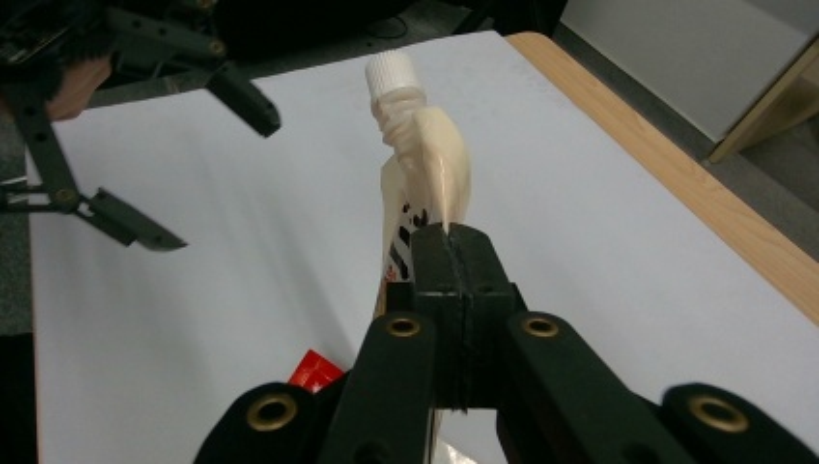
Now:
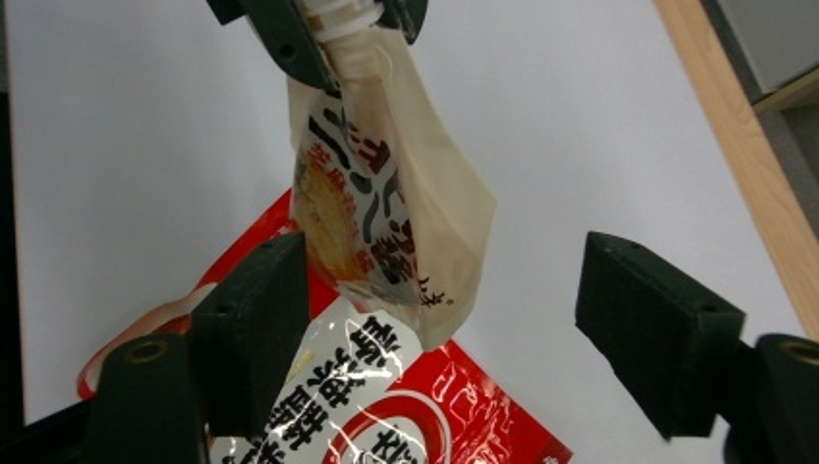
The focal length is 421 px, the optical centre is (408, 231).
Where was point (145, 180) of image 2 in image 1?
[164, 389]
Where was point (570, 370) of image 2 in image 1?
out of view
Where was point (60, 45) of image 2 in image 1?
[80, 283]
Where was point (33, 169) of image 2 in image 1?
[57, 406]
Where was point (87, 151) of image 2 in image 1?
[108, 375]
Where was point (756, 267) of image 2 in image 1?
[777, 312]
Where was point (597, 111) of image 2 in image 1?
[566, 208]
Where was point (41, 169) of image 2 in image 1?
[65, 404]
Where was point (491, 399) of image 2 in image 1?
out of view
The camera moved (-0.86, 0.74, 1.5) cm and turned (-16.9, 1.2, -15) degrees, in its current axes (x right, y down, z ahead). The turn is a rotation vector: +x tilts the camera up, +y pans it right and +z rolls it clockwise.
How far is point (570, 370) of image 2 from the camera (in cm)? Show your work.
Same point in image 1: out of view, so can't triangulate
Depth by eye ≈ 26.8 cm
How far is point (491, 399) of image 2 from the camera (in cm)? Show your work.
Same point in image 1: out of view, so can't triangulate
Depth by eye ≈ 24.8 cm
